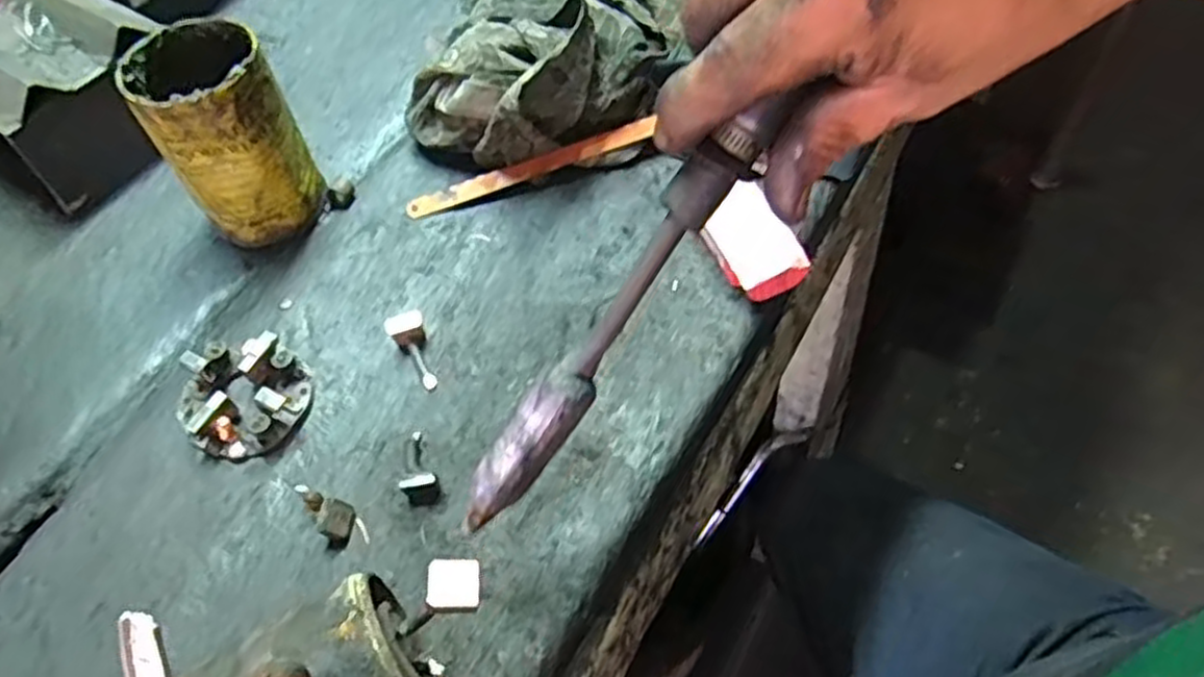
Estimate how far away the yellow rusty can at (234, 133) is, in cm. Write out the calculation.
Endpoints: (168, 26), (276, 242)
Physical size ≈ 14.7 cm
Apparent size = √((276 − 168)² + (242 − 26)²) = 241 px
Focal length ≈ 800 px
Depth = focal length × physical size ÷ apparent size = 800 × 14.7 ÷ 241 = 48.8 cm
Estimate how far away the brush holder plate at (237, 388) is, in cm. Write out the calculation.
Endpoints: (179, 397), (314, 397)
Physical size ≈ 7.4 cm
Apparent size = 314 − 179 = 135 px
Depth = focal length × physical size ÷ apparent size = 800 × 7.4 ÷ 135 = 43.9 cm
